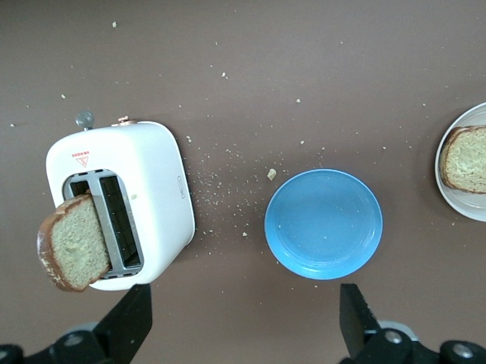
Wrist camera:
Operator: Splitting the photo into two halves along a vertical line through the gripper, is the toaster found in the right or left part?
A. right
B. left
Robot: B
Operator: When adding a border on one side to centre the toaster, which side is left without a border, left or right?
A. right
B. left
Robot: A
